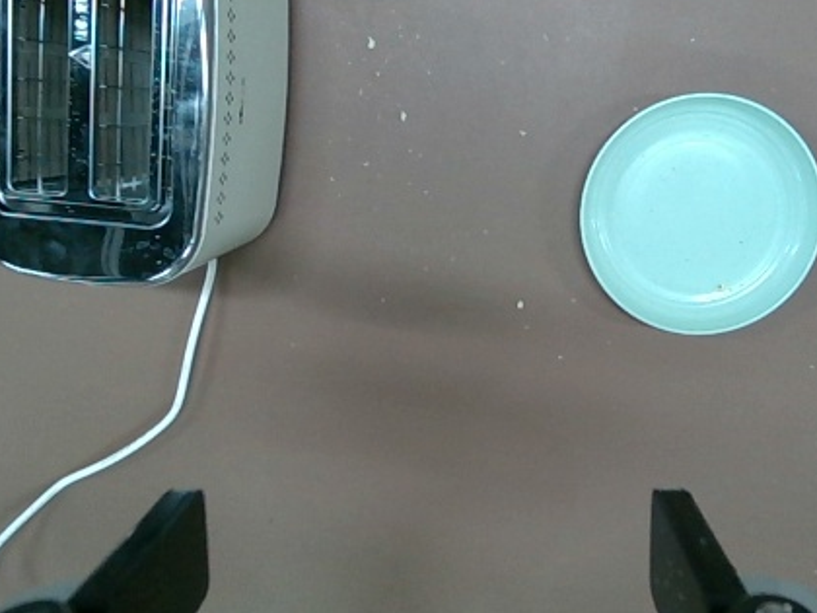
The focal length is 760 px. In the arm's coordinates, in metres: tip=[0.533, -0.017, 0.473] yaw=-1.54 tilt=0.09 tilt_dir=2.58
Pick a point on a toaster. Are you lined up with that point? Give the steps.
Toaster: pixel (125, 18)
Where the gripper would land: (495, 202)
Offset right in the image: about -0.220 m
Offset up in the image: about 0.142 m
Image right, in the arm's axes = (cos(yaw), sin(yaw)) = (cos(-1.54), sin(-1.54)) = (0.031, -1.000)
Image up, in the arm's axes = (-sin(yaw), cos(yaw)) = (1.000, 0.031)
Move = offset right * image right + offset up * image up = -0.220 * (0.031, -1.000) + 0.142 * (1.000, 0.031) = (0.135, 0.224) m
New position = tip + move = (0.533, -0.017) + (0.135, 0.224) = (0.668, 0.207) m
Distance to move = sqrt(0.135^2 + 0.224^2) = 0.262 m
Lined up (within 0.02 m)? 0.262 >= 0.02, so no
